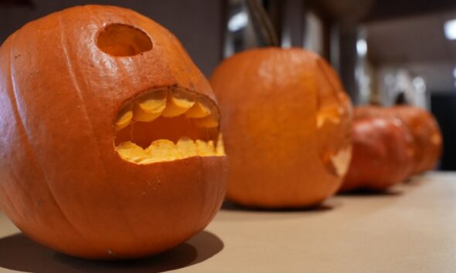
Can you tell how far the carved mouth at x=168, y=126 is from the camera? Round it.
Around 0.79 metres.
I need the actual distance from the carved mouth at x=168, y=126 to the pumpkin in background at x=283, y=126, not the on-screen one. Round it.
~0.32 metres
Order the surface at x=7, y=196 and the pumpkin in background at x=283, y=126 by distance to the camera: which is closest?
Should be the surface at x=7, y=196.
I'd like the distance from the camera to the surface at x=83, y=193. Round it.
It's 0.70 metres away.
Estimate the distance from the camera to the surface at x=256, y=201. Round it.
The depth is 1.12 metres.
